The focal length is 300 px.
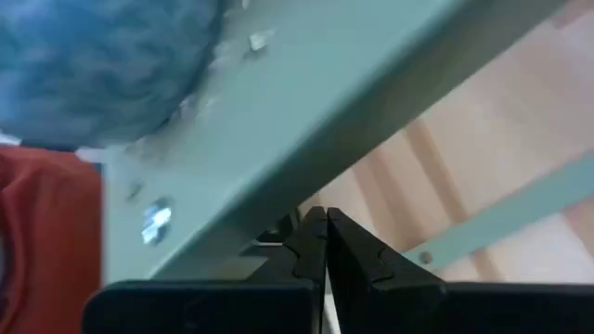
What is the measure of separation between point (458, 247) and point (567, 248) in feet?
0.144

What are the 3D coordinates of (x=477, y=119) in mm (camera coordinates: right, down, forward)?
(101, -27, 167)

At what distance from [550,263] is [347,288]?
0.388 feet

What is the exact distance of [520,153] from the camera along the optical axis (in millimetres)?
150

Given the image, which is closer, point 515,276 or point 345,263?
point 345,263

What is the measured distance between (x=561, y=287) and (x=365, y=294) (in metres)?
0.034

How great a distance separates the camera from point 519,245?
5.65 inches

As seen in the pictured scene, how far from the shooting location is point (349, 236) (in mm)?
81

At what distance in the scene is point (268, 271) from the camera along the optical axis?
0.062m

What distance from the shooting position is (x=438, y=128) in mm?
180

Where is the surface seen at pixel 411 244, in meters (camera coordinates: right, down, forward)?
(0.068, 0.045, 0.177)

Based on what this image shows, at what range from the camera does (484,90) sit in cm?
16.7

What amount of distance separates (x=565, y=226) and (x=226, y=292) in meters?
0.162

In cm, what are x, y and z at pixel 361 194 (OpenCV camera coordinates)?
(4.4, 1.8, 20.6)

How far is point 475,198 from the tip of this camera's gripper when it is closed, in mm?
99

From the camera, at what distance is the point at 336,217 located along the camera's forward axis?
9.5 centimetres

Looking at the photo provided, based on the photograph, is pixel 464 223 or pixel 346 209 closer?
pixel 464 223

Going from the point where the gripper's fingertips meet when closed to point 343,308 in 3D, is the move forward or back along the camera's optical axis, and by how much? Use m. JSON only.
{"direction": "back", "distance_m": 0.030}

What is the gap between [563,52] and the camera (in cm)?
14.6

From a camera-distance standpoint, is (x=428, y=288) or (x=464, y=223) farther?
(x=464, y=223)

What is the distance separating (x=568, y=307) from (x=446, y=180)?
146 mm

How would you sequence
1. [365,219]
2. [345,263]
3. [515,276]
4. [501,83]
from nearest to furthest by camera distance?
[345,263] → [515,276] → [501,83] → [365,219]

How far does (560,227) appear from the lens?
0.443ft

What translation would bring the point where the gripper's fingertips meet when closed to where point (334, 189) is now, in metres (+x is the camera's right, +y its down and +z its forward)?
(0.017, -0.002, 0.111)

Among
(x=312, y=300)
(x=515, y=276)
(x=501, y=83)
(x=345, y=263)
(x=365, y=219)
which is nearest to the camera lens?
(x=312, y=300)

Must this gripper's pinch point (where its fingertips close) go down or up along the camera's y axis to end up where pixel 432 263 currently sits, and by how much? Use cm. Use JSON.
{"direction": "down", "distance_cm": 3.5}

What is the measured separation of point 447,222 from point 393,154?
0.053 meters
